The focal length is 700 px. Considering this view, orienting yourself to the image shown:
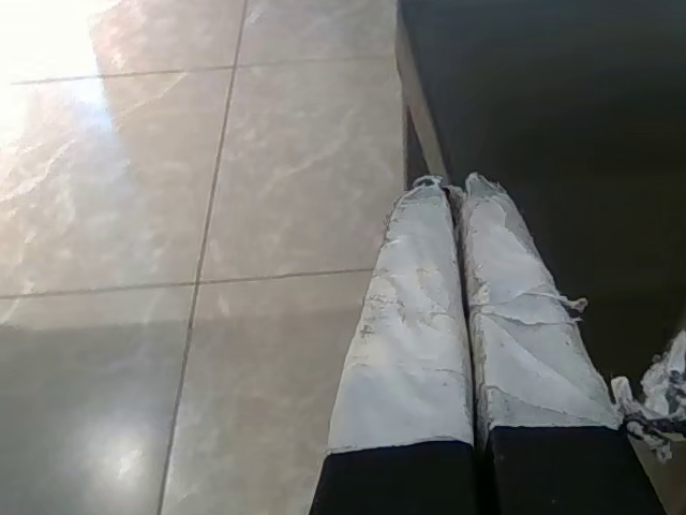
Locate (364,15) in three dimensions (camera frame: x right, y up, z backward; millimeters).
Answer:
(50, 541, -1546)

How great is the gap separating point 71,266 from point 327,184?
0.422 m

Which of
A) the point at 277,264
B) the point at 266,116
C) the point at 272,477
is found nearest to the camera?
the point at 272,477

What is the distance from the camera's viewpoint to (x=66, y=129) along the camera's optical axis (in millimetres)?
1335

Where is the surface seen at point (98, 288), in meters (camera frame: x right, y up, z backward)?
(-0.362, -0.044, -1.061)

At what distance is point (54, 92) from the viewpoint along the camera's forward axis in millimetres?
1423

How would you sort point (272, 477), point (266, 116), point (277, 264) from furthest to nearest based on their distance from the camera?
point (266, 116)
point (277, 264)
point (272, 477)

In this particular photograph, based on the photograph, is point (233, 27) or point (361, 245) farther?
point (233, 27)

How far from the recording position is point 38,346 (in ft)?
3.275

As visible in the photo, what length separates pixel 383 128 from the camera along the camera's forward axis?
4.178ft

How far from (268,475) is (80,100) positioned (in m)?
0.905

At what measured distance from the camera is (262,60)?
4.786 feet

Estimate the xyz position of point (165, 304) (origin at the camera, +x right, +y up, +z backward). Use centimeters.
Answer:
(-25.6, -6.7, -103.1)

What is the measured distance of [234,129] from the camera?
1.304m

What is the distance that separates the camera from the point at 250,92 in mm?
1383

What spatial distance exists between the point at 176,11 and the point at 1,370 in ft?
3.177

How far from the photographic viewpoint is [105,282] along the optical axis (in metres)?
1.066

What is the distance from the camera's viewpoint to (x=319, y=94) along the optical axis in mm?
1361

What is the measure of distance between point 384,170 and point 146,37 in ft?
2.270

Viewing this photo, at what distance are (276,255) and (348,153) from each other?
26.2cm

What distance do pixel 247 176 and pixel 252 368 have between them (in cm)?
39.5

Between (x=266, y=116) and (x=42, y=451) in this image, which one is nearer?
(x=42, y=451)
